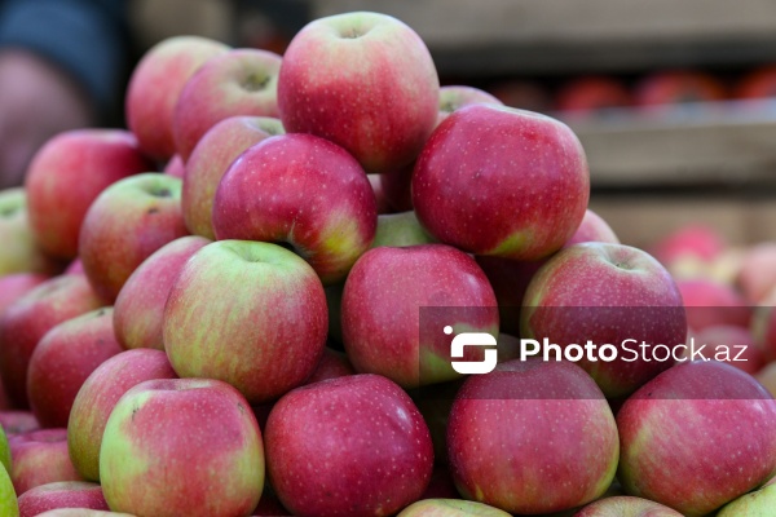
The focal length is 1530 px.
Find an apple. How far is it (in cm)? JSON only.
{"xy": [502, 182], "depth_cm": 64.2}
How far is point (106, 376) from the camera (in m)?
0.64
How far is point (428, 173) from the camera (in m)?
0.66
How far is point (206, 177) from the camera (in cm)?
69.7
